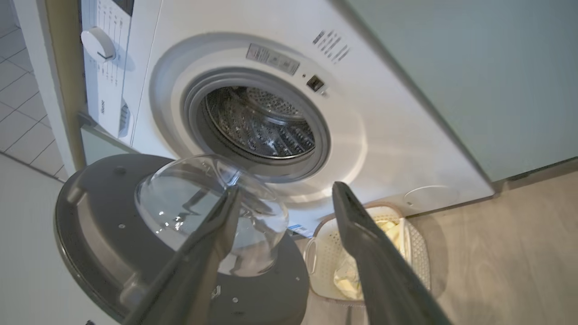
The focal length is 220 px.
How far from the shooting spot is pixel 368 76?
0.303 metres

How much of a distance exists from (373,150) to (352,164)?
2.87 inches

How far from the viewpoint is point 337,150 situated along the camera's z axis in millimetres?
464

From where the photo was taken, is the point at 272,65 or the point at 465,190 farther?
the point at 465,190

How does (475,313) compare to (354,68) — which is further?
(475,313)

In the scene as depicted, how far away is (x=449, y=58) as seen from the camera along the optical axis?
0.866 ft

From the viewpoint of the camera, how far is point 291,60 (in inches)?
12.76

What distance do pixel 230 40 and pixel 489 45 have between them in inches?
12.83

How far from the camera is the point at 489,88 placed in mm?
281

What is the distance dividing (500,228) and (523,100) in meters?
0.304

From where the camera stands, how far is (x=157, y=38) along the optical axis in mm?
323

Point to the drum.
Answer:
(260, 127)

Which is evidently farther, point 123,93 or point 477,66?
point 123,93

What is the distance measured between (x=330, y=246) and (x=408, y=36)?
1.906ft

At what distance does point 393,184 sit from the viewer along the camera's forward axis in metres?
0.486

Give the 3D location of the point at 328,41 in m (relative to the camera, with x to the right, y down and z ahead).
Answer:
(0.053, -0.154, 0.277)

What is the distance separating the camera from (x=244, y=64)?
1.129 feet

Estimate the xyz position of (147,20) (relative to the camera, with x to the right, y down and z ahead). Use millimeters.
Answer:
(-197, -204, 303)
